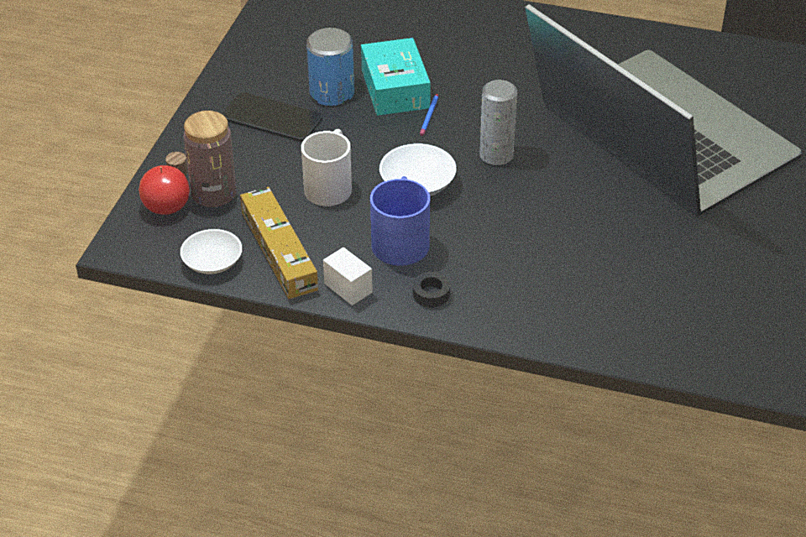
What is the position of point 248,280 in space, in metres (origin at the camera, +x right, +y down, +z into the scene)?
(-0.224, 0.018, 2.186)

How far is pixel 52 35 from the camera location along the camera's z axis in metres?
3.88

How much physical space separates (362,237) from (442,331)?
225 millimetres

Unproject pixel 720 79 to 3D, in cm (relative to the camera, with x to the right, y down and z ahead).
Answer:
(53.4, -31.8, 253.2)

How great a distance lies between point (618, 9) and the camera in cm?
395.4

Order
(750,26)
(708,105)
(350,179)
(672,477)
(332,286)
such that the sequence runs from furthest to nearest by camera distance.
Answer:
(750,26) > (672,477) > (708,105) > (350,179) > (332,286)

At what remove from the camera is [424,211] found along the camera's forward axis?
84.94 inches

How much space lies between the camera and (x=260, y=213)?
2.23 m

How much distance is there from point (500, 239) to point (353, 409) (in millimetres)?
819

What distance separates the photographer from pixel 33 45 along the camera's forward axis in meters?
3.85

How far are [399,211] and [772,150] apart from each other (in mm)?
612

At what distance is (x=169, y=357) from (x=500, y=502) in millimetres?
754

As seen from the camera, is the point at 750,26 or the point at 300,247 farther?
the point at 750,26

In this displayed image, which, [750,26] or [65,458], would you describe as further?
[750,26]

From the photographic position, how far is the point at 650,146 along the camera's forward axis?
2.26m

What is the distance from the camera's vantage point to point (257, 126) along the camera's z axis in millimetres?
2433

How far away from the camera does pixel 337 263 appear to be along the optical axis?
84.26 inches

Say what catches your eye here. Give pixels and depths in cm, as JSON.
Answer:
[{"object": "can", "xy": [498, 122], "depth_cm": 230.7}, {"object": "pen", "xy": [429, 115], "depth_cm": 245.3}]
